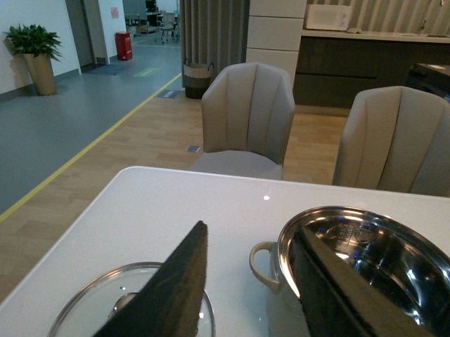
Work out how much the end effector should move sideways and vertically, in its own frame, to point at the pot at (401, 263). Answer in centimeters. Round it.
26 cm to the right, then 26 cm down.
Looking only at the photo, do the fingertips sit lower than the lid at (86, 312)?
No.
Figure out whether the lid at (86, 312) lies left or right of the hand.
Left.
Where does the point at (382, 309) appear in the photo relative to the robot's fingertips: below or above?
Below.
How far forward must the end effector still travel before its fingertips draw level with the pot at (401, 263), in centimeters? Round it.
22 cm.
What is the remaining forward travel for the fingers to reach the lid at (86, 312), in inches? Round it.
7 in.
